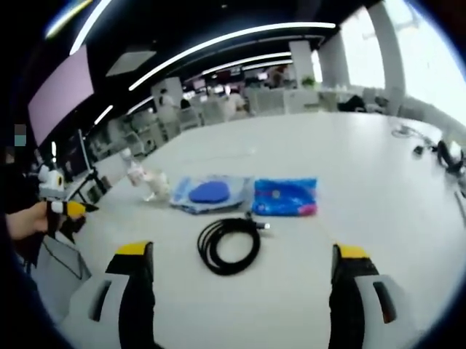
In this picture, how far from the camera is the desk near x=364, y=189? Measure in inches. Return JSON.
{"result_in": 10.4}
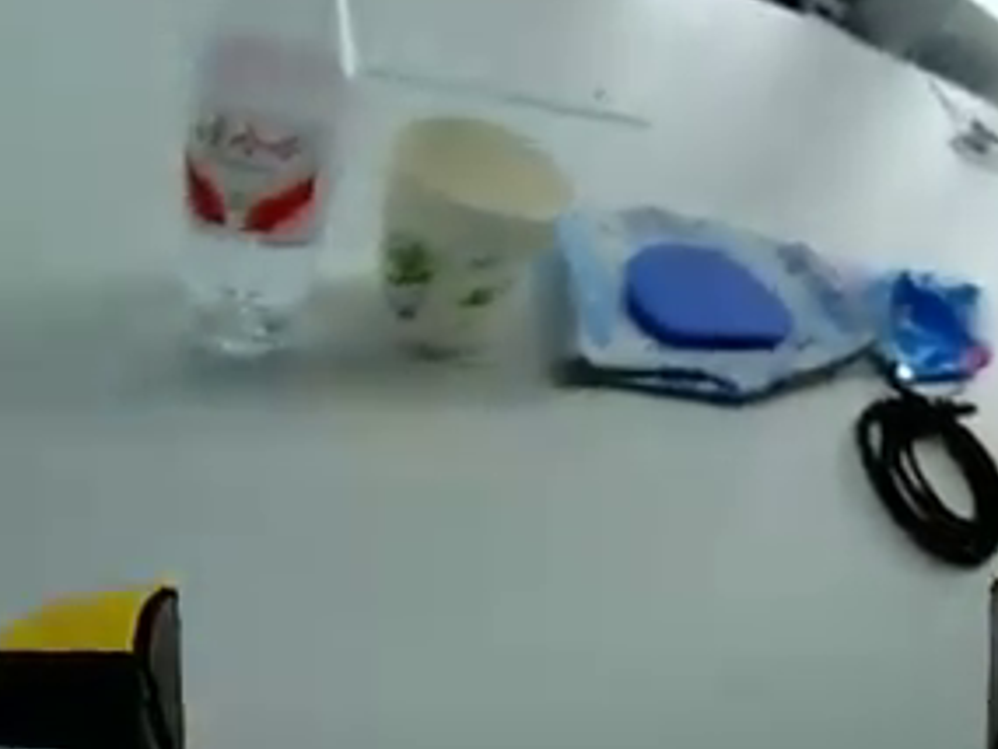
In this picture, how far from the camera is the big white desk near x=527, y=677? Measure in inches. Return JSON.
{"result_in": 8.7}
